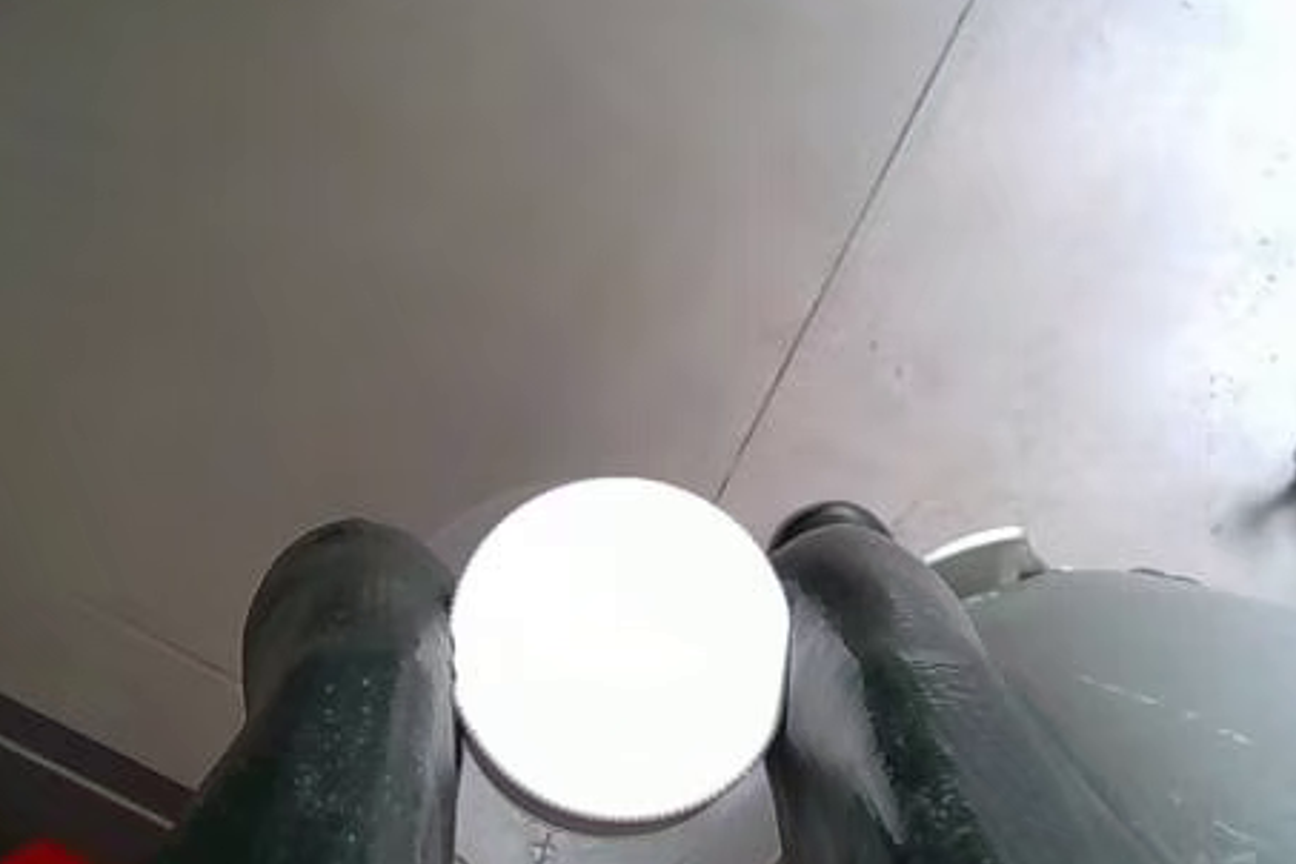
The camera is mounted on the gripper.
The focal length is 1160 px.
1. Judging by the image, how wide do you think the white lid is in mm?
26
2. Along the viewing direction, how far away is the white lid in mm?
90
